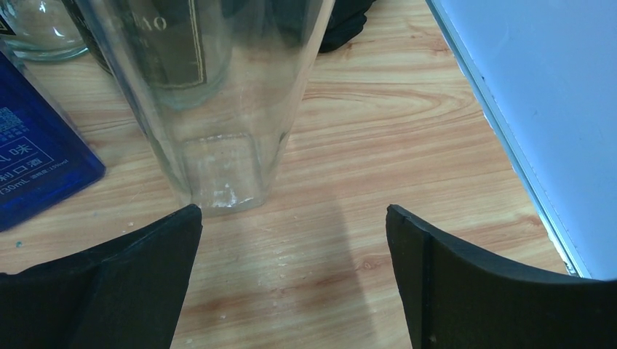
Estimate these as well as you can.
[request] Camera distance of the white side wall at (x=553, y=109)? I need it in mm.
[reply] approx. 284 millimetres
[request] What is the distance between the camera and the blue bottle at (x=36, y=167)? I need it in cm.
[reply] approx. 14.0 centimetres
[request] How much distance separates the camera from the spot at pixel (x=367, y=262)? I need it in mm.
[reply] approx. 192 millimetres
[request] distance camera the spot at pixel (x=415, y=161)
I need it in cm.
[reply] approx. 23.0 centimetres
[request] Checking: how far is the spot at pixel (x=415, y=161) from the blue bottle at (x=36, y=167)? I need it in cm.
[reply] approx. 22.1 centimetres
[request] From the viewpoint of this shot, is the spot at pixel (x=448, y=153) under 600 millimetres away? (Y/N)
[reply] Y
